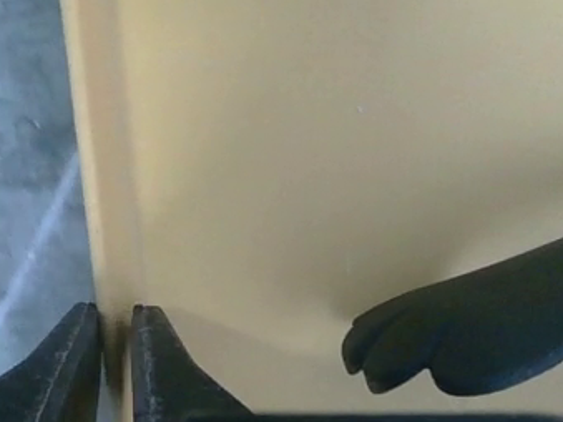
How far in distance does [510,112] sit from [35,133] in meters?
0.10

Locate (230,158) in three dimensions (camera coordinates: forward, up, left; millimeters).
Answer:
(154, 11, 11)

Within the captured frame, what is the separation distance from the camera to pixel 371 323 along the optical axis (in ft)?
0.54

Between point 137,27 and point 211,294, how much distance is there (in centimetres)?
5.9

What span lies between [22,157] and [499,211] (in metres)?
0.10

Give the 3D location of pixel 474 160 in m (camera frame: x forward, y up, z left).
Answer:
(0.167, 0.011, -0.041)

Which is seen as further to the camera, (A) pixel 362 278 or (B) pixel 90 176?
(A) pixel 362 278

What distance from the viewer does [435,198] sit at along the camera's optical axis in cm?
16.7

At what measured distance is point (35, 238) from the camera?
0.475 feet

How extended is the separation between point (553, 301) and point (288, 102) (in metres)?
0.07

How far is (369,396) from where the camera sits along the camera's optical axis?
0.17 metres

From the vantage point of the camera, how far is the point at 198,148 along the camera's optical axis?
0.15m

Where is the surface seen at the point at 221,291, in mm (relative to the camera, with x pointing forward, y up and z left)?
(159, -18, 14)

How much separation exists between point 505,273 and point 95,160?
0.09 m

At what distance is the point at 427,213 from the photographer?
167 mm

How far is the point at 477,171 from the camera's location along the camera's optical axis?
16.8 centimetres

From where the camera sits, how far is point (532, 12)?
0.540ft

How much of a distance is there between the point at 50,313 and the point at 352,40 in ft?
0.28

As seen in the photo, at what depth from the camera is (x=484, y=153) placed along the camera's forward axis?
0.17 metres

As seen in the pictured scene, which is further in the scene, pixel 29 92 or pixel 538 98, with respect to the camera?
pixel 538 98

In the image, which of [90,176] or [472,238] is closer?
[90,176]
